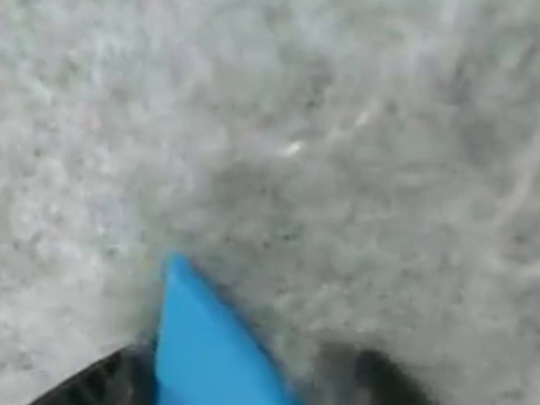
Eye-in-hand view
In camera coordinates, the light blue triangle at (x=208, y=395) has a depth of 111 mm.
The light blue triangle at (x=208, y=395) and the spot at (x=535, y=16) sit about 67 mm from each other.
The camera is separated from the spot at (x=535, y=16) by 99 mm.
As the crow flies, the spot at (x=211, y=360) to the spot at (x=242, y=367) is 5 mm.
From the look of it, the spot at (x=318, y=267) is 110 mm from the camera.
Along the camera's viewing axis, the spot at (x=242, y=367) is 109 mm out.
